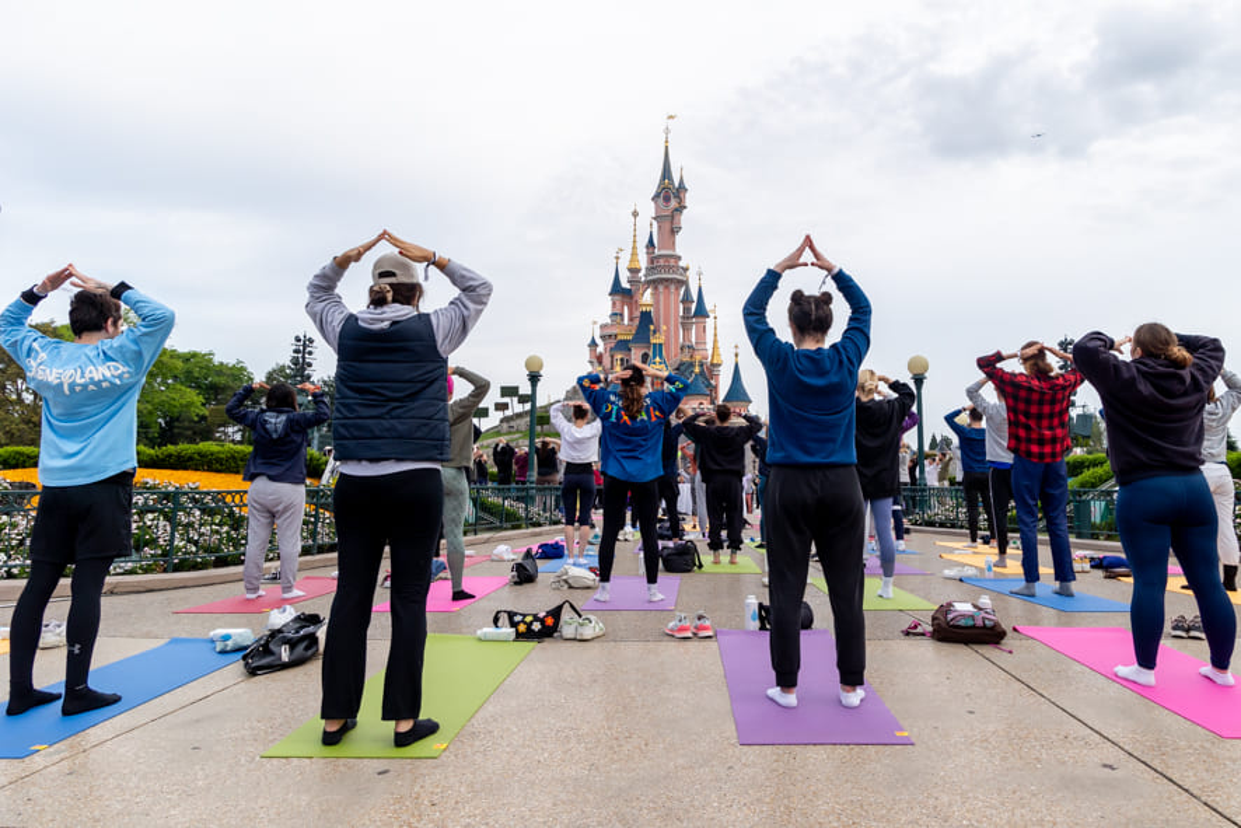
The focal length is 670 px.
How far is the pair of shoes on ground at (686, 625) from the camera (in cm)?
484.8
